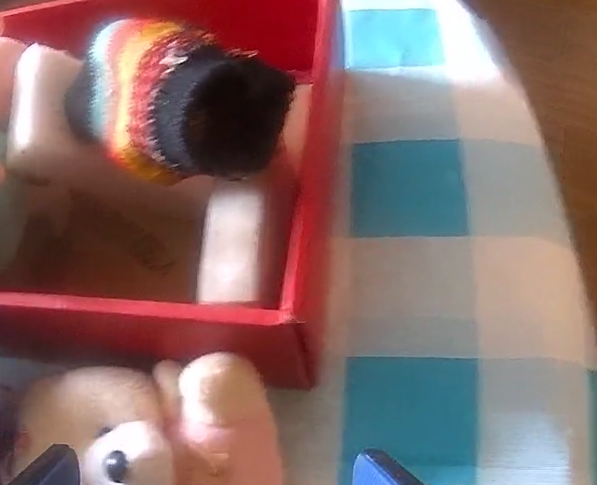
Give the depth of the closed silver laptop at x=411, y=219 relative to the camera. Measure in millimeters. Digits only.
no closed silver laptop visible
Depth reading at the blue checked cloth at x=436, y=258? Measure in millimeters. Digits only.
255
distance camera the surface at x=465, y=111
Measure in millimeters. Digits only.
295
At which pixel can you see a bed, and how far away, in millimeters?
not visible
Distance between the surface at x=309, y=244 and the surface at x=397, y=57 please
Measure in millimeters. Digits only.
173
